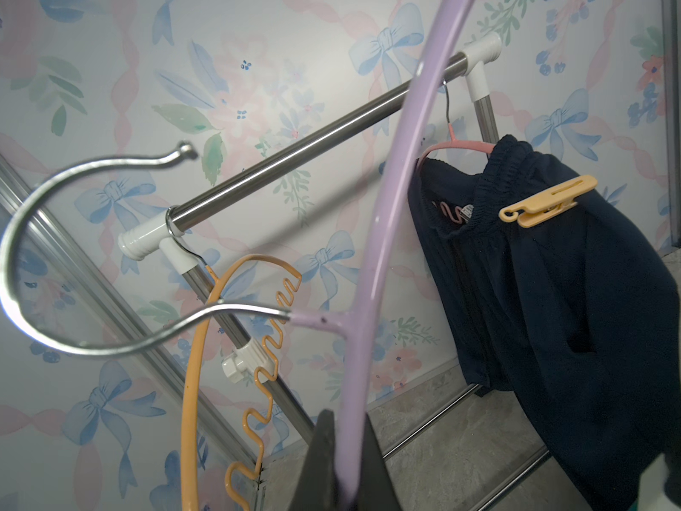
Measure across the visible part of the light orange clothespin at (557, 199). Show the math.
Real size: about 7.5 cm
Opposite edges: (506, 222), (597, 183)
Apparent size = sqrt((597 - 506)^2 + (222 - 183)^2) = 99 px
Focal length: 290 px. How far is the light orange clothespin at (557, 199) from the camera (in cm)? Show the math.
Depth = focal length * real size / apparent size = 290 * 7.5 / 99 = 22.0 cm
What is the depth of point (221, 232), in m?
0.565
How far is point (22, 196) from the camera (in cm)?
47.6
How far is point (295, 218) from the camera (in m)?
0.579
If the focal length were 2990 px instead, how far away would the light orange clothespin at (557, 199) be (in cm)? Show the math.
Depth = focal length * real size / apparent size = 2990 * 7.5 / 99 = 226.5 cm
